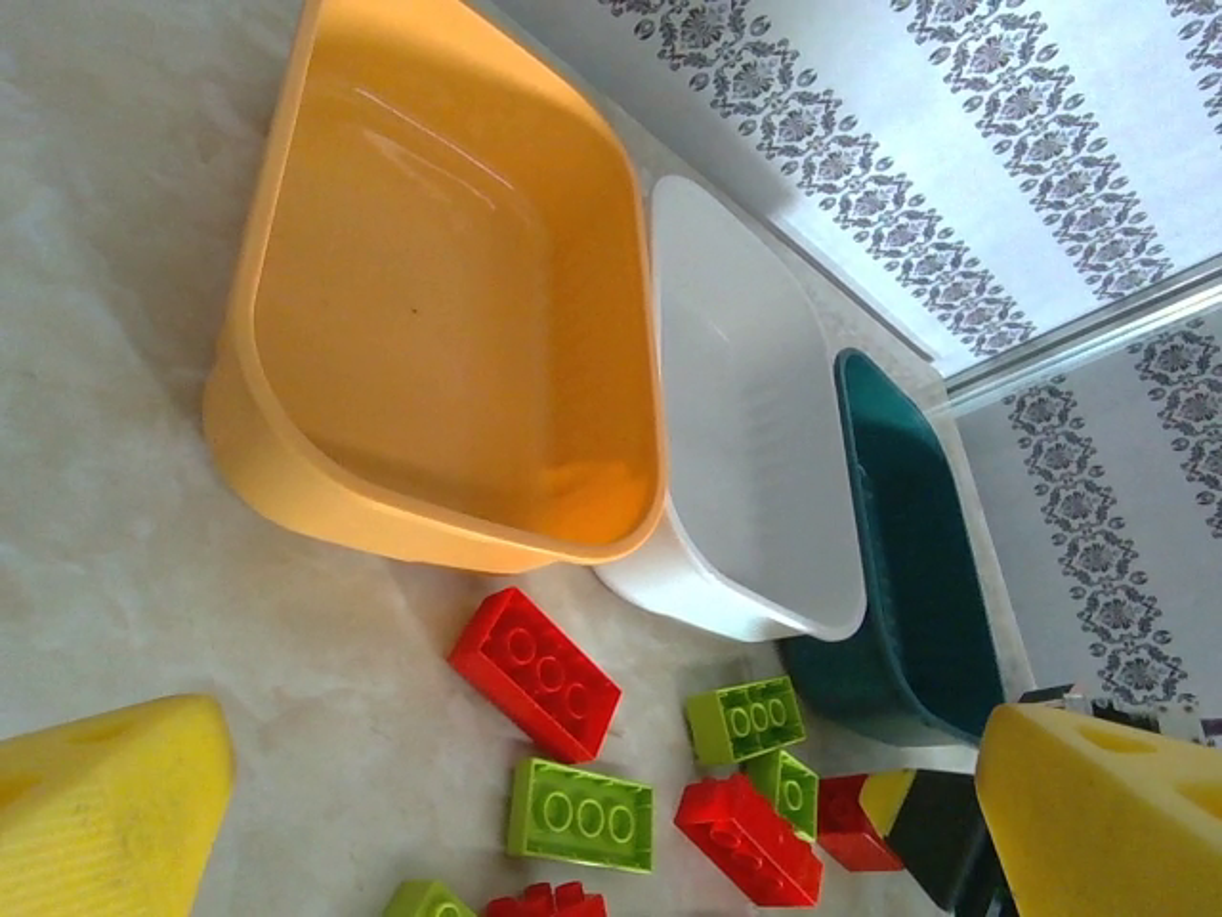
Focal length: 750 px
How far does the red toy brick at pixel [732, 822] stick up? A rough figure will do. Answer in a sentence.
It stands 32 mm high.
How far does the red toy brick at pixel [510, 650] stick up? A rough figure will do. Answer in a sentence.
Its top is 24 mm up.
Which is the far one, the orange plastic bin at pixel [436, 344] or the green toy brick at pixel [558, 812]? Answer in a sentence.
I'd go with the orange plastic bin.
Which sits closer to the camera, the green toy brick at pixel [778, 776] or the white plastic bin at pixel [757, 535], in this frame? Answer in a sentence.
Pretty sure it's the green toy brick.
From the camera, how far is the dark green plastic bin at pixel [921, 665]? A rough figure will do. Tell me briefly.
Somewhere near 511 mm.
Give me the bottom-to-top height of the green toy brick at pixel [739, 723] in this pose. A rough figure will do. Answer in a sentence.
Its top is 23 mm up.
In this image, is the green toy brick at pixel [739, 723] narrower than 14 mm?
no
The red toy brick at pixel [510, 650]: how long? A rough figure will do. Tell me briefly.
About 68 mm, I think.
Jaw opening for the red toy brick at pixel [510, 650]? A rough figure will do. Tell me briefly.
Just about 37 mm.
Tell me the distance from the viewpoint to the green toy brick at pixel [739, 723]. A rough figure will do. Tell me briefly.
349 mm from the camera.
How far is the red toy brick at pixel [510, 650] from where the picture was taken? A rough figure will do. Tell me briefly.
Maybe 278 mm.
